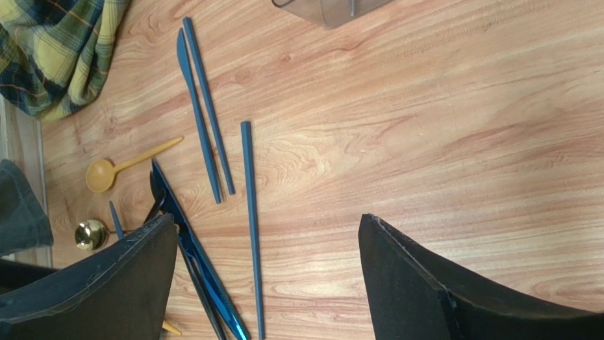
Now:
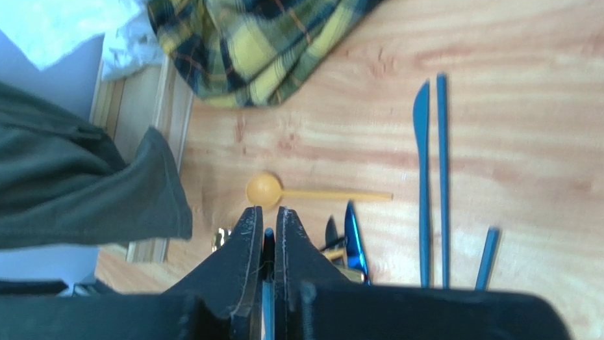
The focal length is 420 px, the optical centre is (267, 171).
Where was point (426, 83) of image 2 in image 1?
[180, 30]
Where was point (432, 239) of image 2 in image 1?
[213, 153]
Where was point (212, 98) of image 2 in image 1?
[45, 114]
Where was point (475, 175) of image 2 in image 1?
[226, 87]
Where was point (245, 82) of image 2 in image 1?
[63, 88]
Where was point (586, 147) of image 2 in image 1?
[280, 29]
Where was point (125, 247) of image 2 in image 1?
hidden
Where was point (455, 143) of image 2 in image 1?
[208, 68]
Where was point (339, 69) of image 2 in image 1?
[127, 47]
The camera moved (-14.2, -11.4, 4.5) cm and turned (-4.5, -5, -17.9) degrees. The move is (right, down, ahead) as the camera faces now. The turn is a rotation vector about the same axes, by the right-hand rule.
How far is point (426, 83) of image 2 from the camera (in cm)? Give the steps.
Match in image 1: (180, 30)
Lens distortion: small
Without the rotation = (180, 30) rotated by (4.5, 5, 17.9) degrees = (268, -21)
Disparity in x = 268 - 426 = -158 px
Pixels from centre = 268 - 267 = 1 px
Depth = (focal length * move right - pixels from centre * move ahead) / disparity = (420 * (-14.2) - 1 * 4.5) / (-158) = (-5964 - 4.5) / (-158) = -5968.5 / (-158) = 37.8 cm
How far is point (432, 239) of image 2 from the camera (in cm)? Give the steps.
Match in image 1: (213, 153)
Lens distortion: small
Without the rotation = (213, 153) rotated by (4.5, 5, 17.9) degrees = (262, 110)
Disparity in x = 262 - 432 = -170 px
Pixels from centre = 262 - 267 = -5 px
Depth = (focal length * move right - pixels from centre * move ahead) / disparity = (420 * (-14.2) - (-5) * 4.5) / (-170) = (-5964 - (-22.5)) / (-170) = -5941.5 / (-170) = 35.0 cm
